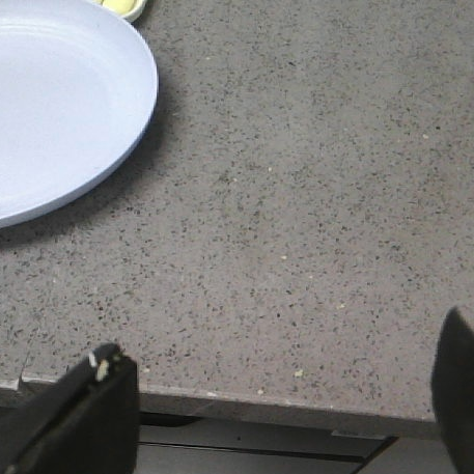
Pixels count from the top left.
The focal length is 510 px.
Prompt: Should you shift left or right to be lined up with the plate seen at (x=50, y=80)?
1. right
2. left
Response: 2. left

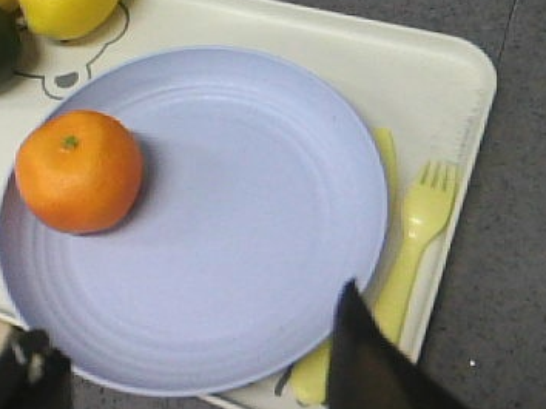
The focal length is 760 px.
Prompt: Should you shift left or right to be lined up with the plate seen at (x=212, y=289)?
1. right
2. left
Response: 1. right

